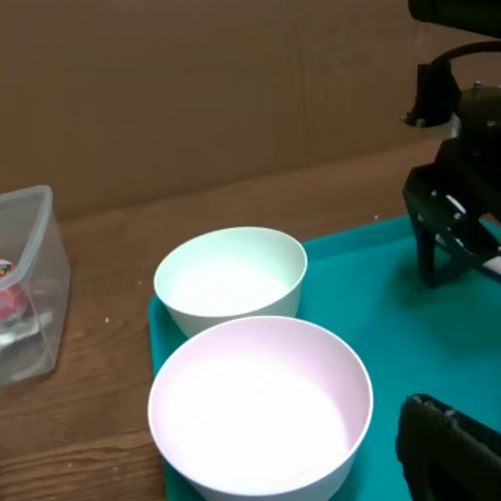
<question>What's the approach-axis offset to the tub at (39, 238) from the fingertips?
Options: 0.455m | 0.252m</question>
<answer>0.252m</answer>
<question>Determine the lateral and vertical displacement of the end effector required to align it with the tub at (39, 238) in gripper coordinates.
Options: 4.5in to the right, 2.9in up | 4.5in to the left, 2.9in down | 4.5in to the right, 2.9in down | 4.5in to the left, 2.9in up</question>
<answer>4.5in to the left, 2.9in down</answer>
